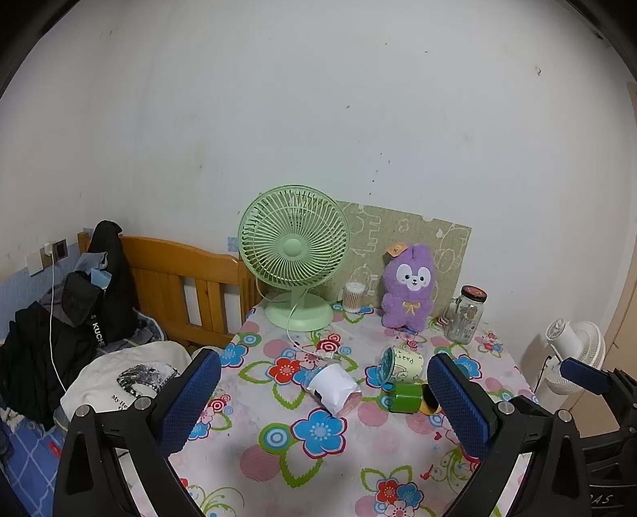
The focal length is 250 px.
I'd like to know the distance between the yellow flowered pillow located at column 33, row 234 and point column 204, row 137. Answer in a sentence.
I can't find the yellow flowered pillow in this picture.
Depth reading at the green desk fan? Answer in a sentence.
In camera coordinates, the green desk fan has a depth of 46.1 centimeters.
Depth estimate for the floral tablecloth located at column 320, row 462, please. Answer in a sentence.
The floral tablecloth located at column 320, row 462 sits 25.5 centimeters from the camera.
Do you see a small green cup anywhere? Yes or no?
yes
What distance separates point column 470, row 418 from point column 199, row 163? Answer in a sentence.
The actual distance between point column 470, row 418 and point column 199, row 163 is close to 78.5 centimeters.
Give me the direct distance from point column 152, row 123 to point column 451, row 399. Answer in a sentence.
Point column 152, row 123 and point column 451, row 399 are 96.4 centimeters apart.
